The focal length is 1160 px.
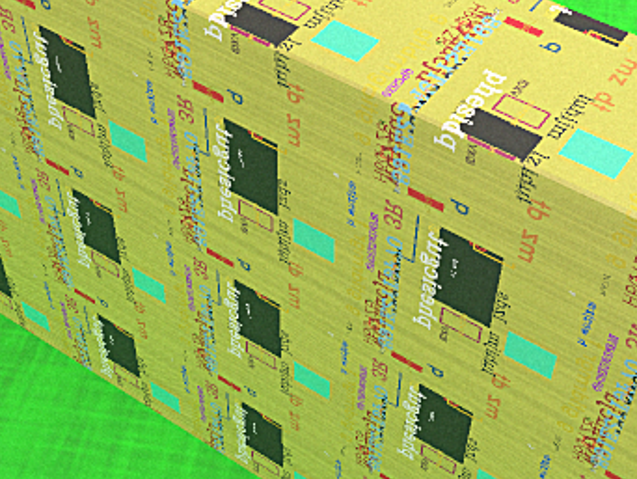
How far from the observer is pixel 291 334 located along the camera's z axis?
1.074 feet

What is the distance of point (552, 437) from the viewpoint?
28.4 centimetres

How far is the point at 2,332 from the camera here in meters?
0.442

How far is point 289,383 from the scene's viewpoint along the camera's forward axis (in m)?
0.346

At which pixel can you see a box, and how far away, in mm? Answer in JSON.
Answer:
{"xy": [343, 198], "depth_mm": 273}

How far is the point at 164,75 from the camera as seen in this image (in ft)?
0.933
